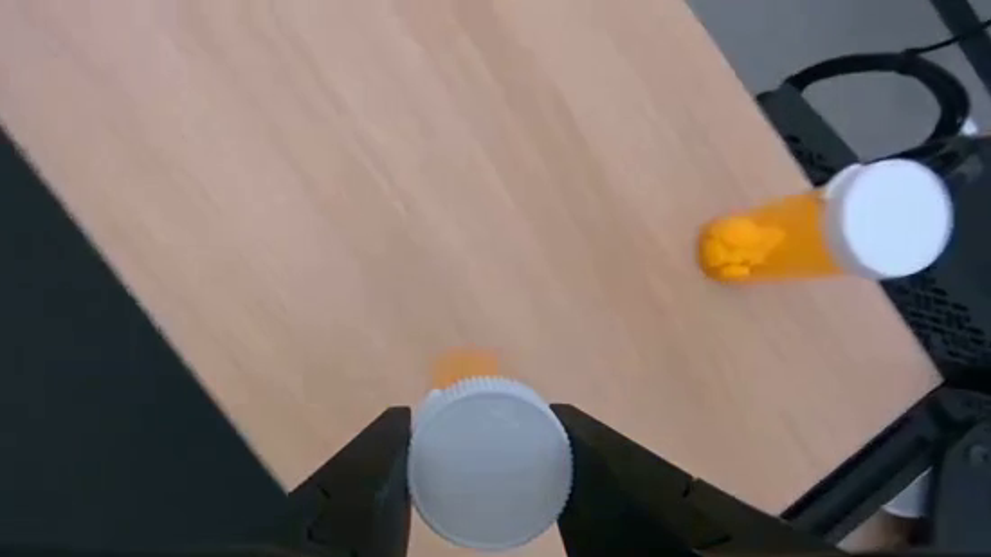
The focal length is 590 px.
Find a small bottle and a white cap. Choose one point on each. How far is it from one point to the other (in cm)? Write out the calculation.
Small bottle: pixel (863, 228), depth: about 12.8 cm
White cap: pixel (487, 462), depth: about 9.0 cm
Difference in the image plane: about 9.8 cm
Depth difference = 12.8 - 9.0 = 3.8 cm
Total distance = sqrt(difference in the image plane^2 + depth difference^2) = sqrt(9.8^2 + 3.8^2) = 10.5 cm
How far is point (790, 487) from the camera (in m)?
0.19
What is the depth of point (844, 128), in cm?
109.7
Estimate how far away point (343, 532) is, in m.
0.06
